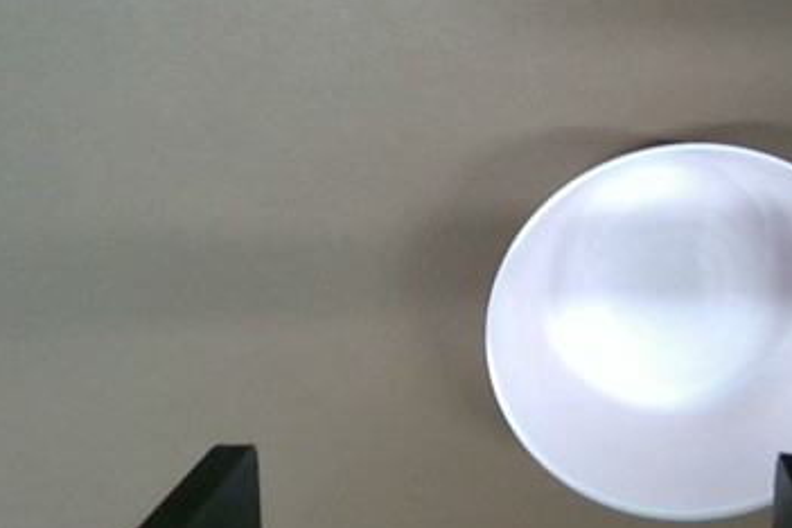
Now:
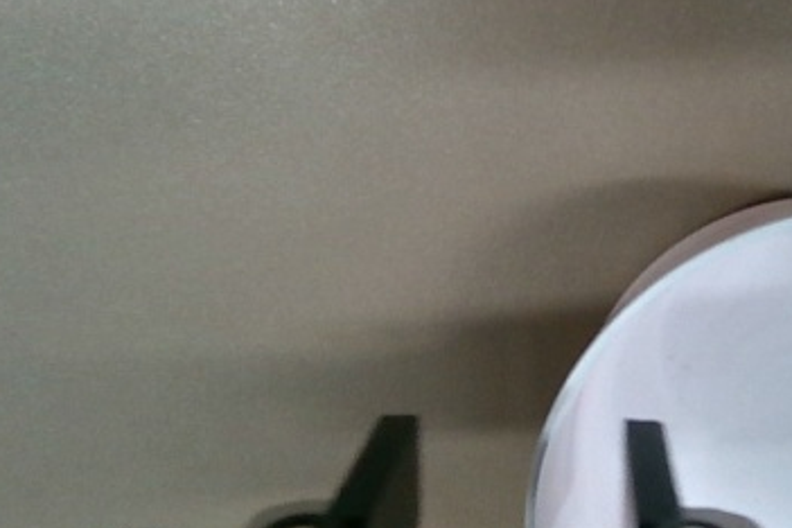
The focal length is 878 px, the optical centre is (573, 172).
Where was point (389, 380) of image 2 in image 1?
[402, 249]
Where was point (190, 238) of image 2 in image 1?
[278, 146]
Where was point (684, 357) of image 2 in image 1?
[597, 245]
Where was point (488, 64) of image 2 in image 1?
[480, 45]
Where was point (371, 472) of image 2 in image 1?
on the gripper
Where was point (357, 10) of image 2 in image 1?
[398, 5]
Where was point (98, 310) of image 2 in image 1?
[212, 191]
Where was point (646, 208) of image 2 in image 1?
[577, 145]
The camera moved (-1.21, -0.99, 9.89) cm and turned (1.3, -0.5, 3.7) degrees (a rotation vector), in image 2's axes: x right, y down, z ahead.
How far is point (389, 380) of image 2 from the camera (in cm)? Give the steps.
Same point in image 1: (402, 249)
Lens distortion: small
Without the rotation = (402, 249) rotated by (-1.3, 0.5, -3.7) degrees = (416, 280)
Disparity in y = 280 - 380 = -100 px
Pixels from centre = 280 - 172 = 108 px
Depth = (focal length · move down - pixels from centre · move ahead) / disparity = (878 · (-0.99) - 108 · 9.89) / (-100) = (-869.22 - 1068.12) / (-100) = -1937.34 / (-100) = 19.4 cm
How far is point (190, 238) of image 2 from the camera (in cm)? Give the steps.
Same point in image 1: (278, 146)
Lens distortion: small
Without the rotation = (278, 146) rotated by (-1.3, 0.5, -3.7) degrees = (286, 185)
Disparity in x = 286 - 190 = 96 px
Pixels from centre = 286 - 573 = -287 px
Depth = (focal length · move right - pixels from centre · move ahead) / disparity = (878 · (-1.21) - (-287) · 9.89) / 96 = (-1062.38 - (-2838.43)) / 96 = 1776.05 / 96 = 18.5 cm
